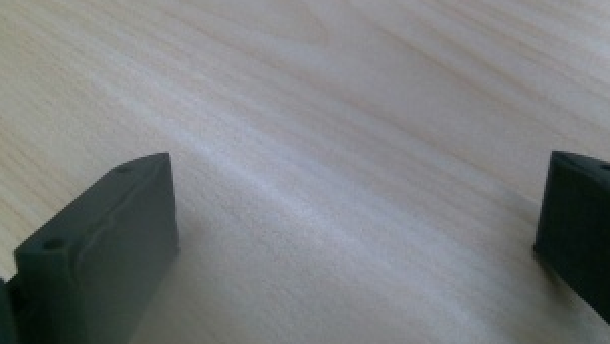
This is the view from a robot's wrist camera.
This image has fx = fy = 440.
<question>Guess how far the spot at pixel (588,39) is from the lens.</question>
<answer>4.9 in</answer>
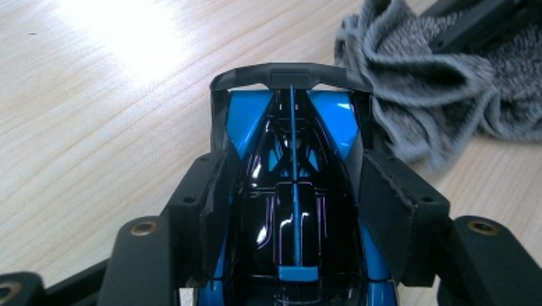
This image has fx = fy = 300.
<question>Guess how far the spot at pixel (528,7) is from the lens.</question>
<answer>5.1 in</answer>
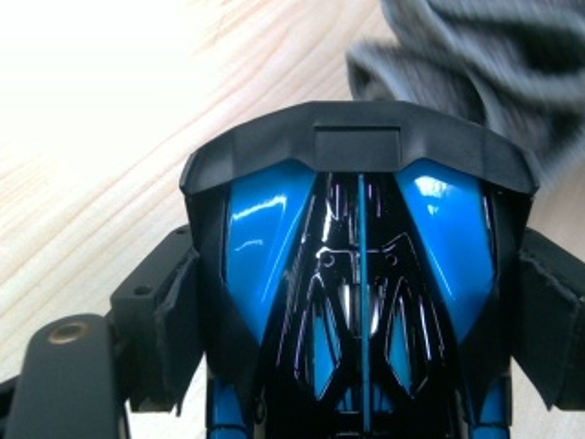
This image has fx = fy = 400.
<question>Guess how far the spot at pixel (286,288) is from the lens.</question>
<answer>2.9 in</answer>
